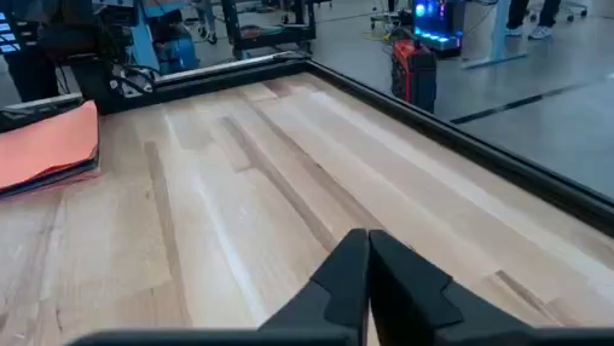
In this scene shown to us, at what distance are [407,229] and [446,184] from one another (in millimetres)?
81

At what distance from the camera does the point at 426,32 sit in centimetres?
309.6

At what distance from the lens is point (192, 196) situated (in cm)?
39.4

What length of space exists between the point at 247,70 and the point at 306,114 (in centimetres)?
23.9

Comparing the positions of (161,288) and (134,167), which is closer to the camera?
(161,288)

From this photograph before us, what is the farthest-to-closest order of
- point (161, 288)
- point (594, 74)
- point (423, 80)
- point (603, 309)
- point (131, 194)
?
point (594, 74) → point (423, 80) → point (131, 194) → point (161, 288) → point (603, 309)

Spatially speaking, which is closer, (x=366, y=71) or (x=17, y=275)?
(x=17, y=275)

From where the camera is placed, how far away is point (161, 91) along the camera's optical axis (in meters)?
0.68

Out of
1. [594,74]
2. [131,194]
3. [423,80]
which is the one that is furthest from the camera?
[594,74]

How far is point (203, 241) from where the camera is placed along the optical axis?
330mm

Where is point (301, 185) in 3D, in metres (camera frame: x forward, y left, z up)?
(0.389, 0.005, -0.013)

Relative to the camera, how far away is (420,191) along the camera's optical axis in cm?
35.5

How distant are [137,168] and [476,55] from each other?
124.25 inches

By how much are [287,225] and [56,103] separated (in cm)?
53.7

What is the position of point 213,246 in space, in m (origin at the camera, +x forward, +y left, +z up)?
(0.322, 0.076, -0.060)

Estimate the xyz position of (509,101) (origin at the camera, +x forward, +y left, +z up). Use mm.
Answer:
(2292, -1221, 434)

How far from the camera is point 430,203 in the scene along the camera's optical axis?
338 mm

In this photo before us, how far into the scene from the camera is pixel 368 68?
2884mm

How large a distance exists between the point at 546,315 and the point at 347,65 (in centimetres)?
291.3

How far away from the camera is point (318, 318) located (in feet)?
0.19

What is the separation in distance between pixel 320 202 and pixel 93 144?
12.54 inches

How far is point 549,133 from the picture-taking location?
1914 millimetres

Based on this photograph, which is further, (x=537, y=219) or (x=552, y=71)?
(x=552, y=71)
